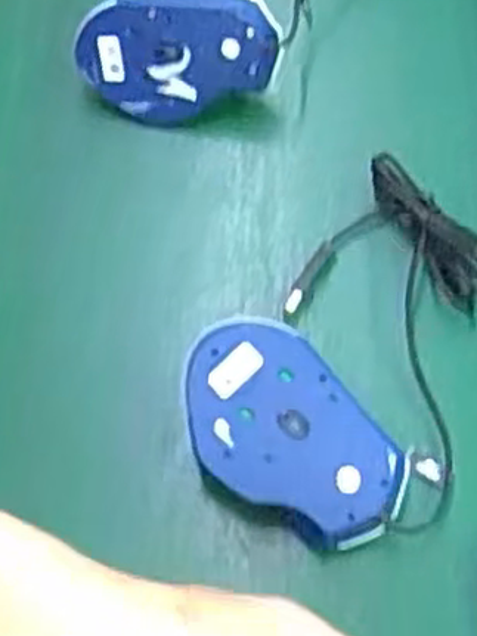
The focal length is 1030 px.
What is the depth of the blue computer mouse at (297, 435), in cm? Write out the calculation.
Endpoints: (198, 340), (372, 540)
True span ≈ 13.0 cm
Span in pixels = sqrt((372 - 198)^2 + (540 - 340)^2) = 265 px
Distance = focal length * true span / span in pixels = 1030 * 13.0 / 265 = 50.5 cm
